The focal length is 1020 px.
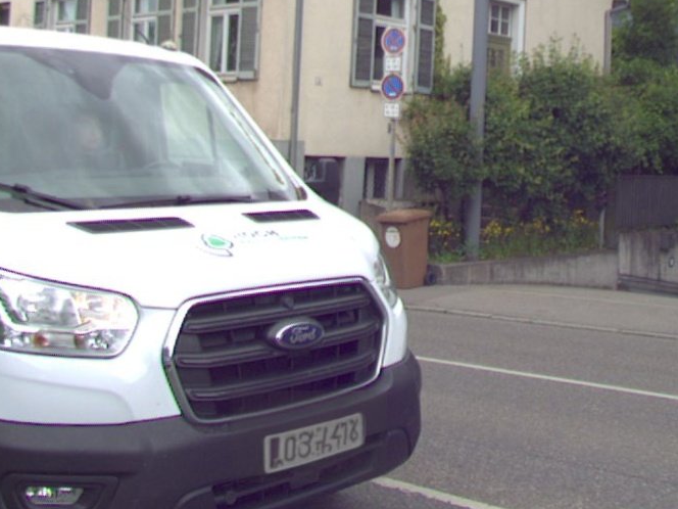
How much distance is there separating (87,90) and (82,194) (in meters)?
1.22

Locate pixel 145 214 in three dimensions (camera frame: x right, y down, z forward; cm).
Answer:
(-88, -19, 474)

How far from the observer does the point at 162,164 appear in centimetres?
559

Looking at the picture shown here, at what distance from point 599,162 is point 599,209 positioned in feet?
2.64

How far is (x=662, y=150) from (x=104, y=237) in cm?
1660

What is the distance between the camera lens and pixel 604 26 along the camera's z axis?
23540 mm

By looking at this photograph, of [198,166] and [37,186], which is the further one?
[198,166]

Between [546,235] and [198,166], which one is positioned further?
[546,235]

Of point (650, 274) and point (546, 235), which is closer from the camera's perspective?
point (546, 235)

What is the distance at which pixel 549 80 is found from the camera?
16346mm

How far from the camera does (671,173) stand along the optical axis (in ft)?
66.0

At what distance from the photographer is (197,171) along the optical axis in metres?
5.76

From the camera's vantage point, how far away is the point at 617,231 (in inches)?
708

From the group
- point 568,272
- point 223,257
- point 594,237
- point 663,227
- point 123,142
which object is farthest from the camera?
point 663,227

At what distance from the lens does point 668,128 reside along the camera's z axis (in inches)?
749

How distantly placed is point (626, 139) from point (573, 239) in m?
1.94

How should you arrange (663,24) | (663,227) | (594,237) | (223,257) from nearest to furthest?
1. (223,257)
2. (594,237)
3. (663,227)
4. (663,24)

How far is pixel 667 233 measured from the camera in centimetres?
1883

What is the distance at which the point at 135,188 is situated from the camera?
17.3 ft

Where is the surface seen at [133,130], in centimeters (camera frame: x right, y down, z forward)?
(-112, -67, 565)

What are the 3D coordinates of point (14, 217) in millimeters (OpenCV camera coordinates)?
(-1332, -157, 4313)

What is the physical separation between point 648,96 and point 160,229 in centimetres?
1656

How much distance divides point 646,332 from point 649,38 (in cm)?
1708
